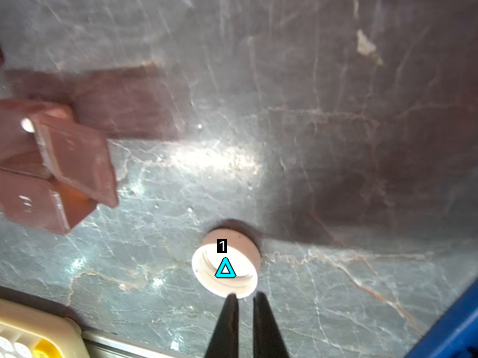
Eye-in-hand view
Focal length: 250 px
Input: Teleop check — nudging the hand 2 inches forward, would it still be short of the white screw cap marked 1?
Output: no
